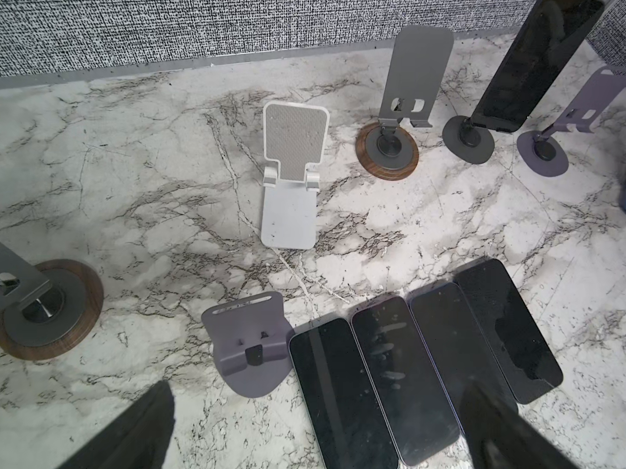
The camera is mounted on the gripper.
> Scanning the photo from its left edge to its right, does the centre come before or after the black phone at (565, 13)?
before
> When the black phone at (565, 13) and the dark phone at (346, 416) are slid together sideways, which edge of the dark phone at (346, 416) makes contact, right or left?
right
